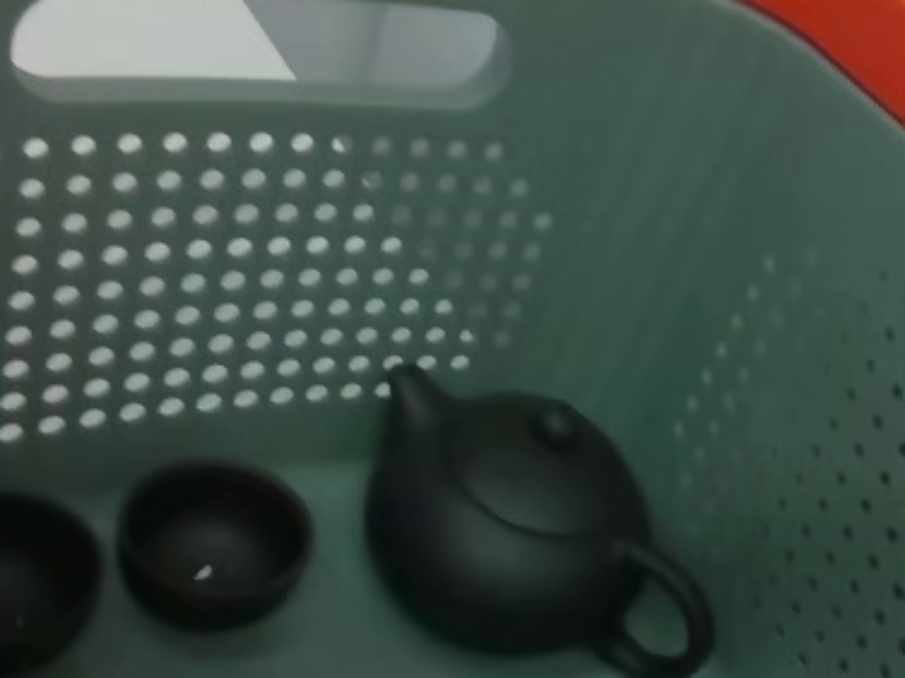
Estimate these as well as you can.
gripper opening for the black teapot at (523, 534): 85 mm.
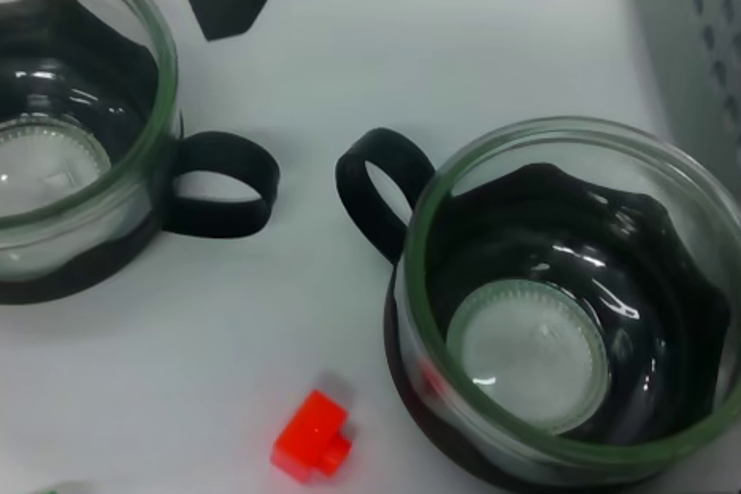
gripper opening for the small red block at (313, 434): 15 mm.
